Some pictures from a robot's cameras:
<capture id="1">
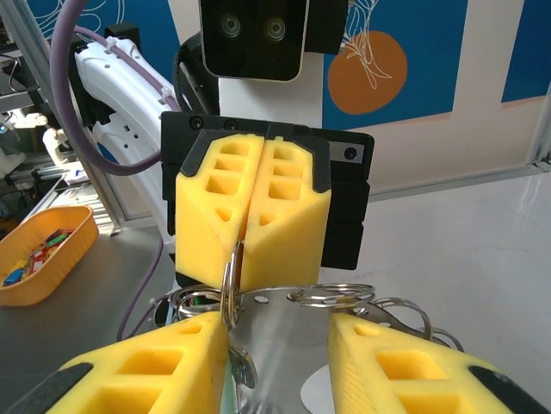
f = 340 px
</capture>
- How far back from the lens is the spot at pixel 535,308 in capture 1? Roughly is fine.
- 47 cm.
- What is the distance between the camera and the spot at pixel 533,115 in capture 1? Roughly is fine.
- 76 cm.
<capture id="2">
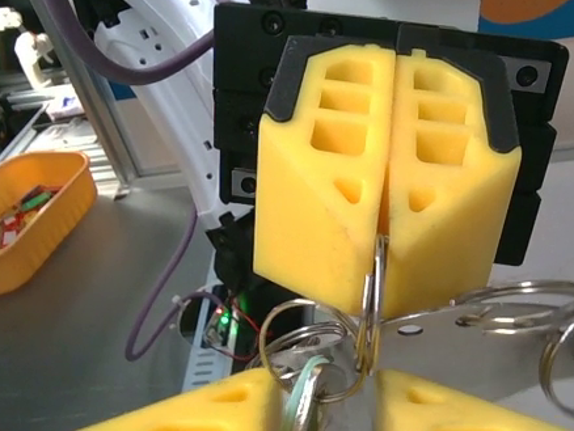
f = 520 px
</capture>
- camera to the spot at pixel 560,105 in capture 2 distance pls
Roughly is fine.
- 73 cm.
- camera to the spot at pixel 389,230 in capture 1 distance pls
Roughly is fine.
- 65 cm.
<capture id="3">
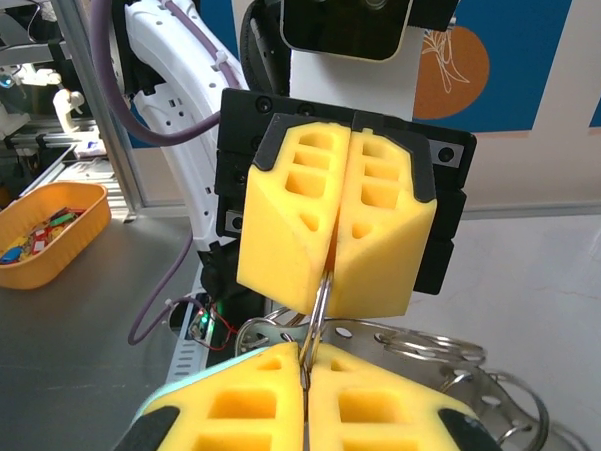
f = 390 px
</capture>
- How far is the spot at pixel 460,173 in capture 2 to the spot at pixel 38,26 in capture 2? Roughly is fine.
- 122 cm.
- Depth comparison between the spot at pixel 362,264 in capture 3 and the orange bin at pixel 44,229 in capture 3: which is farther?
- The orange bin at pixel 44,229 in capture 3.
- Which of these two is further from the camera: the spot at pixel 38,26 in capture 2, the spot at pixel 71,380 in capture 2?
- The spot at pixel 38,26 in capture 2.
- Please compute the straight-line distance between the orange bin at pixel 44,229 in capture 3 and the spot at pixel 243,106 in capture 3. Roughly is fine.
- 76 cm.
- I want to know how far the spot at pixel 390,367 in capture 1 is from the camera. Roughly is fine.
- 7 cm.
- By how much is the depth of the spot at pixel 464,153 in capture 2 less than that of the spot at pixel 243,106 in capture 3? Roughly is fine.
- 5 cm.
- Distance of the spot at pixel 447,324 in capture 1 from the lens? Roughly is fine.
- 47 cm.
